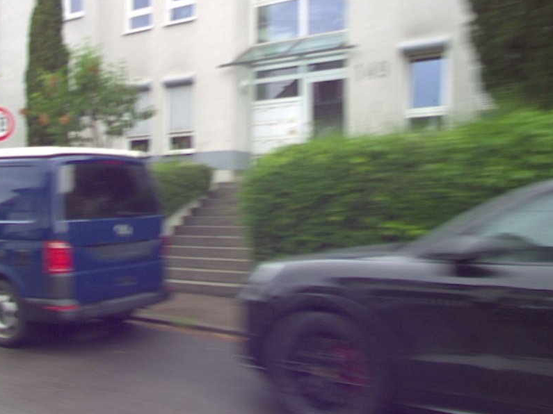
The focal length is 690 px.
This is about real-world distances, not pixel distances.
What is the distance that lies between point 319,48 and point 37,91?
19.0 ft

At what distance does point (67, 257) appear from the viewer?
21.0 feet

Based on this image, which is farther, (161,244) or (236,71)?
(236,71)

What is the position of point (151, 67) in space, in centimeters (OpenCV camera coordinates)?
(-282, -304, 1522)

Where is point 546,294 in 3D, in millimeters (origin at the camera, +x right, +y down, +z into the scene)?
(1389, 443, 3923)

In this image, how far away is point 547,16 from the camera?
844 cm

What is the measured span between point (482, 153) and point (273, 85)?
8.45 m

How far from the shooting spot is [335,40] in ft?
44.6

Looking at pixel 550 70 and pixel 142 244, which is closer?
pixel 142 244

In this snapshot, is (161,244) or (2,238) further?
(161,244)

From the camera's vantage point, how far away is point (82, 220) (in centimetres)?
657

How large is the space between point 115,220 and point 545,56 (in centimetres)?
539

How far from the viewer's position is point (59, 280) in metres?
6.34

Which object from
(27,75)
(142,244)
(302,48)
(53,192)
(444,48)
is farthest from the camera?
(27,75)

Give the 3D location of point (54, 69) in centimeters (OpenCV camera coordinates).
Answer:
(-464, -281, 1396)

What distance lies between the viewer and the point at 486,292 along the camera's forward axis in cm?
399

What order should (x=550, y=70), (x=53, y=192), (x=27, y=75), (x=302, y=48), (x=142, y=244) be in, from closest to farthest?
(x=53, y=192) → (x=142, y=244) → (x=550, y=70) → (x=302, y=48) → (x=27, y=75)

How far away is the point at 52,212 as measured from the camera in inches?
251

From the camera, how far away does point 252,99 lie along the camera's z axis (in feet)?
48.5

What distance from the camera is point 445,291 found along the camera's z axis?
4.16 meters

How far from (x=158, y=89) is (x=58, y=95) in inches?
90.3

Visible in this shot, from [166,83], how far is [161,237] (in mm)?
8036

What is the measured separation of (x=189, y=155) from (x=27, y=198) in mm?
8211
